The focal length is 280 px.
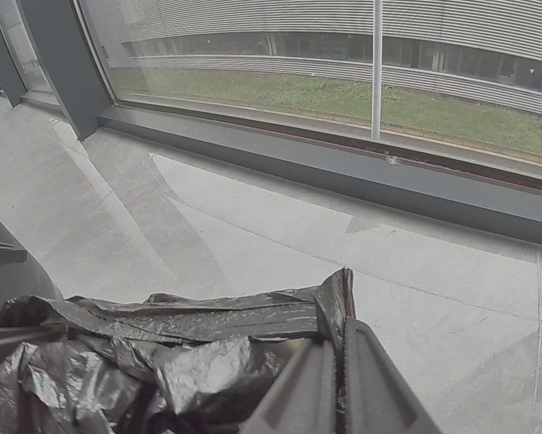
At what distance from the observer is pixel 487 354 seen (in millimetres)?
245

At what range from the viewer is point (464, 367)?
248 millimetres

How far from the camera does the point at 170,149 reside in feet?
2.15

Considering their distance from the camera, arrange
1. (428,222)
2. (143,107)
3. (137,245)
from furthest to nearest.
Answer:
(143,107) > (137,245) > (428,222)

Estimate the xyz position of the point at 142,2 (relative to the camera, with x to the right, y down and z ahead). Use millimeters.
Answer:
(-305, -442, 496)

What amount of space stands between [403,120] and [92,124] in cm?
89.8

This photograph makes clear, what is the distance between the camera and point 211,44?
19.25 inches

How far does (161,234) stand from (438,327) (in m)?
0.44

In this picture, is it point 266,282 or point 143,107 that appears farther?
point 143,107

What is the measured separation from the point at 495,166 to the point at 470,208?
0.09 m

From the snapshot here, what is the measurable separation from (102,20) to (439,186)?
89.3 centimetres

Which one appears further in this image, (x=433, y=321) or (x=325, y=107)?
(x=325, y=107)

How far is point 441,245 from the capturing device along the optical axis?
0.35m

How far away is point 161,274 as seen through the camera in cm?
43.1

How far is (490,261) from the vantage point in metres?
0.31

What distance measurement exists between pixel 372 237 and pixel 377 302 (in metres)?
0.10

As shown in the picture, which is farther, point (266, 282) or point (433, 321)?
point (266, 282)

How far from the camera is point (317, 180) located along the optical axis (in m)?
0.46

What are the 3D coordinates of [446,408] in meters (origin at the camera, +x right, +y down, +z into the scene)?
(0.167, 0.208, 0.229)

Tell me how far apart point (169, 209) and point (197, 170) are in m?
0.10

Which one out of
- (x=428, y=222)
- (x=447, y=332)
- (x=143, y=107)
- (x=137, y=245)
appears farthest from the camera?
(x=143, y=107)

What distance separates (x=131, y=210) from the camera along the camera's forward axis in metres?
0.55

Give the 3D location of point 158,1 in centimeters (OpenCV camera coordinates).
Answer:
(-25.6, -42.3, 47.4)
